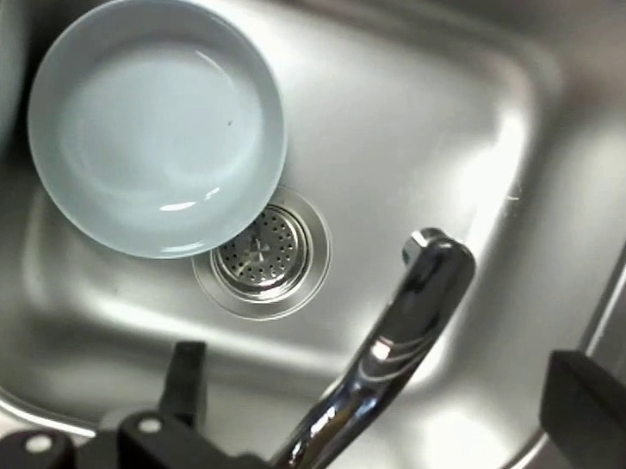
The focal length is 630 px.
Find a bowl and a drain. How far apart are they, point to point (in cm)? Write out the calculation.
Bowl: at (157, 115), depth ≈ 50.5 cm
Drain: at (260, 274), depth ≈ 55.5 cm
Difference across the image ≈ 15.0 cm
Depth difference = 55.5 - 50.5 = 5.0 cm
Distance = sqrt(difference across the image^2 + depth difference^2) = sqrt(15.0^2 + 5.0^2) = 15.8 cm
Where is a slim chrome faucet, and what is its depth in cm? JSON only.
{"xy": [440, 262], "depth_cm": 26.3}
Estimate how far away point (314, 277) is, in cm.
56.0
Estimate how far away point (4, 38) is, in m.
0.365
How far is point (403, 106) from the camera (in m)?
0.522
